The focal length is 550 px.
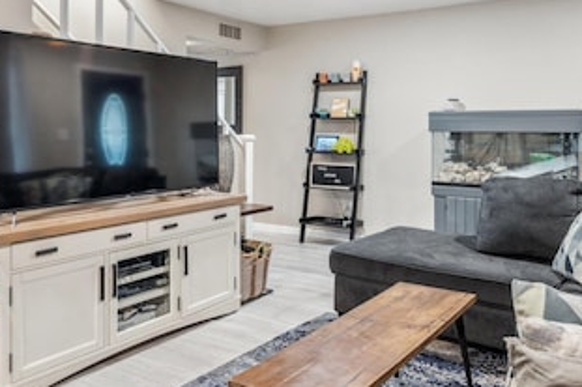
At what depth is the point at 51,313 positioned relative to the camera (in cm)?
286

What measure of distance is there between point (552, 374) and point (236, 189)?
3.77 m

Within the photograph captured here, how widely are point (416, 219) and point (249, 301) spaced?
7.33 feet

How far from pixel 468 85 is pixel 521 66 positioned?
52 centimetres

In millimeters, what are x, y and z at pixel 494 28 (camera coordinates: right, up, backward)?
(1930, 1554, -4856)

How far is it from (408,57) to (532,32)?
125 cm

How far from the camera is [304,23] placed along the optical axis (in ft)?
19.9

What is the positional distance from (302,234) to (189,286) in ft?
8.56

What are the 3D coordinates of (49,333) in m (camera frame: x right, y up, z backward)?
(-1.13, -0.64, -2.86)

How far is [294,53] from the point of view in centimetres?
623

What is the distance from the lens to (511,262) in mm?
3020

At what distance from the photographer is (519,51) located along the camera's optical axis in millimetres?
4743

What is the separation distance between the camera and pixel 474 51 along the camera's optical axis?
5000 mm

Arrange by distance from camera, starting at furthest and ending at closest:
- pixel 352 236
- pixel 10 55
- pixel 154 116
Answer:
1. pixel 352 236
2. pixel 154 116
3. pixel 10 55

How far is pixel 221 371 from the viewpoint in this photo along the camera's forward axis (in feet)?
9.78

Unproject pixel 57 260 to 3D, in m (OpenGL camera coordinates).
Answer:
(-1.11, -0.30, -2.85)

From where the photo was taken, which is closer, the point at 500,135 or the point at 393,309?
the point at 393,309

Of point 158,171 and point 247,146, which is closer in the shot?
point 158,171

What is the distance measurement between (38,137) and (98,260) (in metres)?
0.70

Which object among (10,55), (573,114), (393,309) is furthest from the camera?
(573,114)

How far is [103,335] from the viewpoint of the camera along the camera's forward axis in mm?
3086

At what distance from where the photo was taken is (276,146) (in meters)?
6.49

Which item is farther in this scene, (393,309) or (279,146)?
(279,146)
